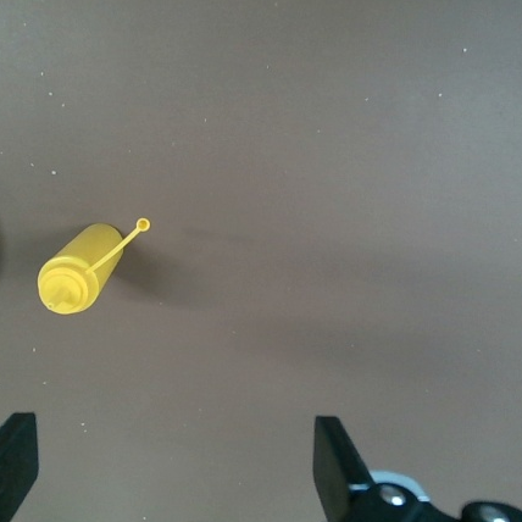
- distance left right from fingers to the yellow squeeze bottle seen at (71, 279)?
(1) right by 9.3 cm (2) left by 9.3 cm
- 2
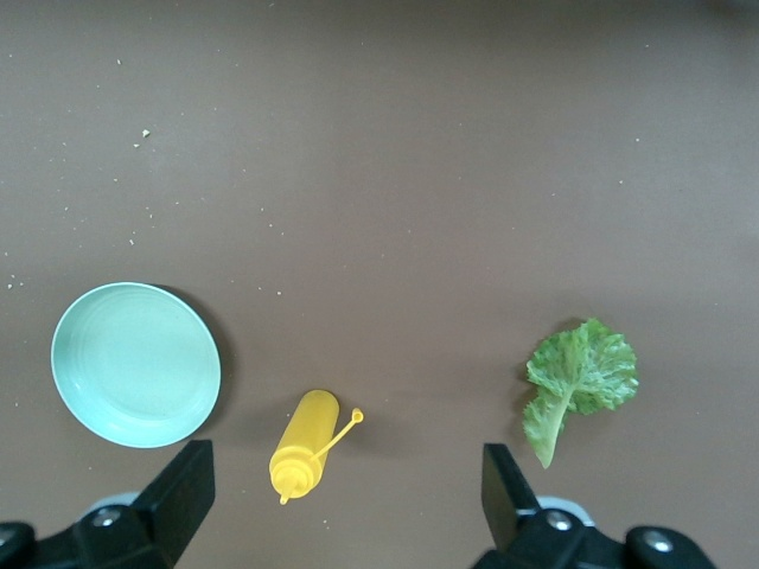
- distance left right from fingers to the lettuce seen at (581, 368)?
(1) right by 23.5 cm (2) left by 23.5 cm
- 1
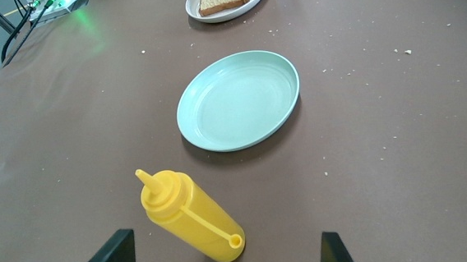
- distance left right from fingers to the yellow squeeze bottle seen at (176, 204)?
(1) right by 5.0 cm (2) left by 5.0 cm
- 2
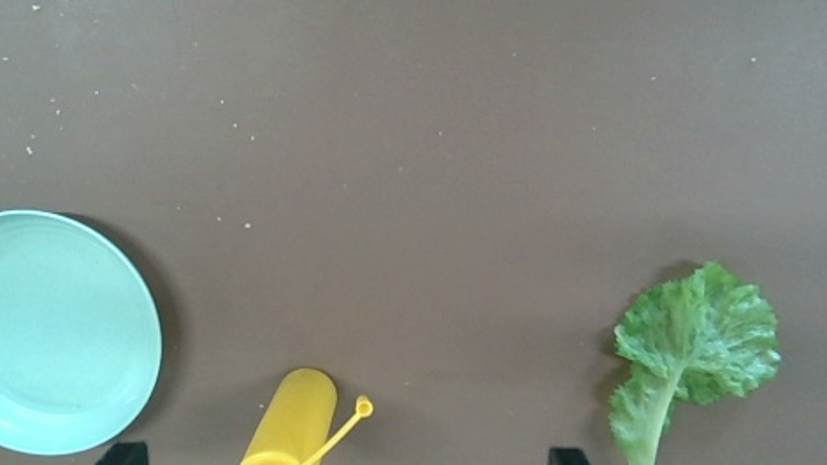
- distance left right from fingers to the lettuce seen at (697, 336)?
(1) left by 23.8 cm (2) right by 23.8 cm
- 2
